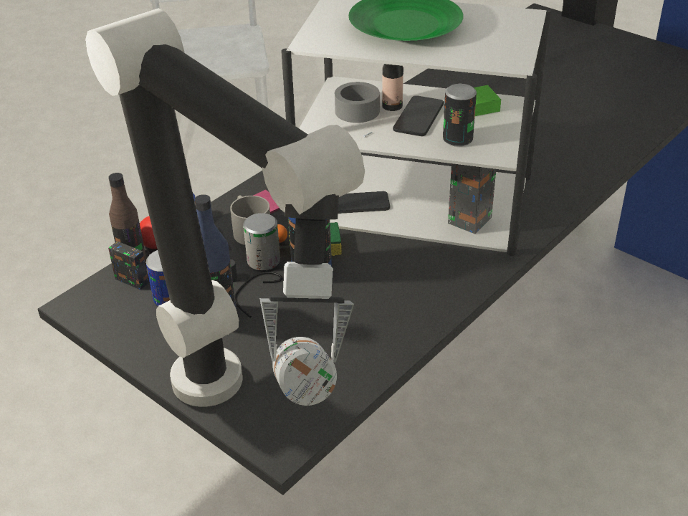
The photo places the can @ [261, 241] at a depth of 2.0 m.
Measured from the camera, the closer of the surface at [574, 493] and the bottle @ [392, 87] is the bottle @ [392, 87].
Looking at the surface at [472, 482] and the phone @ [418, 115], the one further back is the surface at [472, 482].
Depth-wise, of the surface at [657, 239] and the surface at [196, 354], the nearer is the surface at [196, 354].
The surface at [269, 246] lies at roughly 2.1 m from the camera.
